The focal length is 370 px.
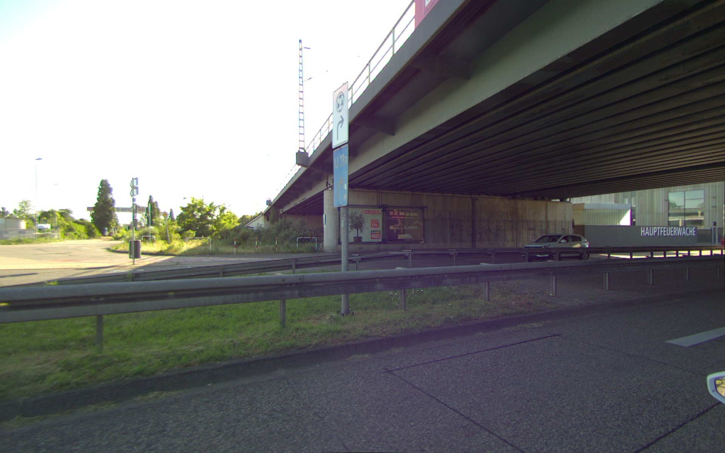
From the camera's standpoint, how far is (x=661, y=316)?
6.60 metres

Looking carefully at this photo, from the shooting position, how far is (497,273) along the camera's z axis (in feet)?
22.0

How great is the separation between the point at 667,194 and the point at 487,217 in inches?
2011

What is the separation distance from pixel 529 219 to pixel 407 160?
22384 mm

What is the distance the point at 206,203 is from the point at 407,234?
32582 mm

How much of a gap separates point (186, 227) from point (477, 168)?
42.0 meters

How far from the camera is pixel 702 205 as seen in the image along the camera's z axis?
59.4m

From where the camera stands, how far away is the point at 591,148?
16.6m

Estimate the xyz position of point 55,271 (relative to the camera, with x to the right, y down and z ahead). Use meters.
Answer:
(-10.02, 1.32, 12.02)

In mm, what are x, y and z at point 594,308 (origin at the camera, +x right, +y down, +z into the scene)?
(4423, 1467, 7164)

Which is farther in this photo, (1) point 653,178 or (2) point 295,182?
(2) point 295,182

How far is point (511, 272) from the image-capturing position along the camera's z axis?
22.5 feet

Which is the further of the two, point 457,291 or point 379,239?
point 379,239

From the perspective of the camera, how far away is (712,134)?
46.3 ft

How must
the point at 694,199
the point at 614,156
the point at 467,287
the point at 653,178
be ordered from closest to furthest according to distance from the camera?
the point at 467,287
the point at 614,156
the point at 653,178
the point at 694,199

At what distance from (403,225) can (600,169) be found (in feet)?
45.9

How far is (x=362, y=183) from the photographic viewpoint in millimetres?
28978

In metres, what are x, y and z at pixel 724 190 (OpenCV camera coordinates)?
(55.02, -5.77, 57.02)

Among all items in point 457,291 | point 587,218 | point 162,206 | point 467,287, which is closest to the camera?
point 457,291

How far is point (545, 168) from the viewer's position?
22.2 metres

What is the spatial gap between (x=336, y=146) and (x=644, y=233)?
5372cm

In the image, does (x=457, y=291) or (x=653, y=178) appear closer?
(x=457, y=291)

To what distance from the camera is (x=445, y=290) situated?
8.01 m
